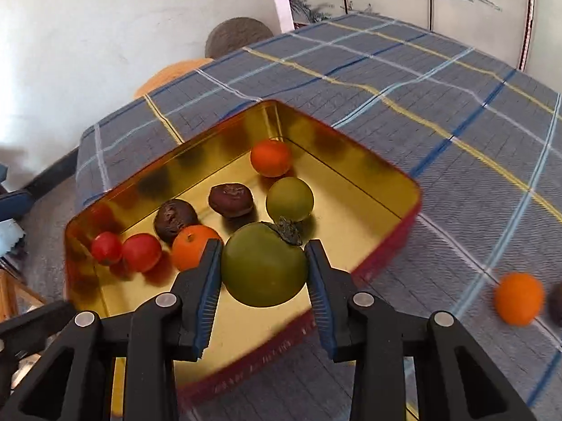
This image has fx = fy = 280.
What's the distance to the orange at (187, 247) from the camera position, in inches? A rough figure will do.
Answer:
7 in
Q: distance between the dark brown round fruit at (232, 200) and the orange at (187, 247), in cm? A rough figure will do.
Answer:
5 cm
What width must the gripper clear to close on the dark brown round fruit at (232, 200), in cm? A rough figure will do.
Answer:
4 cm
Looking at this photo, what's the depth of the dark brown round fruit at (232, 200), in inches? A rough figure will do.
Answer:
8 in
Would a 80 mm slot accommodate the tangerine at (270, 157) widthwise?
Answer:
Yes
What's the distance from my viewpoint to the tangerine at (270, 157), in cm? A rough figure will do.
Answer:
23 cm
